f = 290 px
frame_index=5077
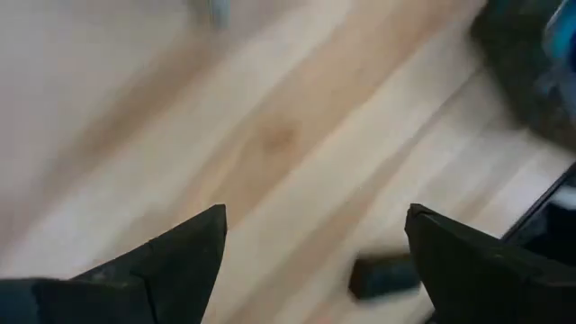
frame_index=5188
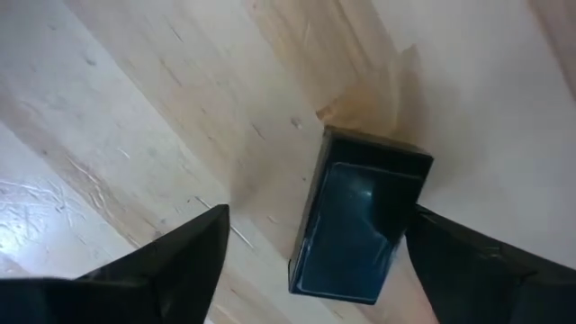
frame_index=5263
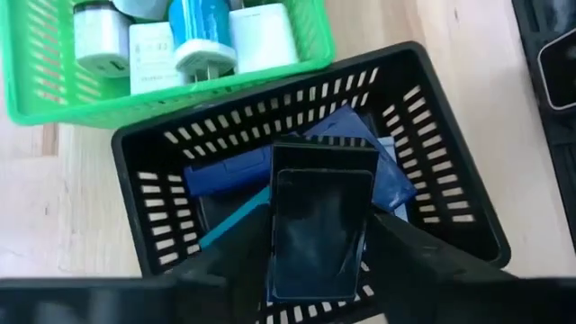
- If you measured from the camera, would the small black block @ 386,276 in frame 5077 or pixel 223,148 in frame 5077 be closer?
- Pixel 223,148 in frame 5077.
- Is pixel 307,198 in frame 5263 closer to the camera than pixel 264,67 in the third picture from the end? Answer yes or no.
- Yes.
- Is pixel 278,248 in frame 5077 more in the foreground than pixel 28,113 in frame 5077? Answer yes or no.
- No.
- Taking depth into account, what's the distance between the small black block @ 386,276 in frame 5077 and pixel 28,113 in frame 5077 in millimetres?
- Roughly 218mm.
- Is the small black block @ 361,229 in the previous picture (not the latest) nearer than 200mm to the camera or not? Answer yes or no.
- Yes.
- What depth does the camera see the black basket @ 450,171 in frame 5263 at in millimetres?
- Roughly 142mm.
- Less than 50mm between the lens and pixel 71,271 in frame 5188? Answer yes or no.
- No.
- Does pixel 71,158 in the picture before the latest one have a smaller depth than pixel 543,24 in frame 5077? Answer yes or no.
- Yes.
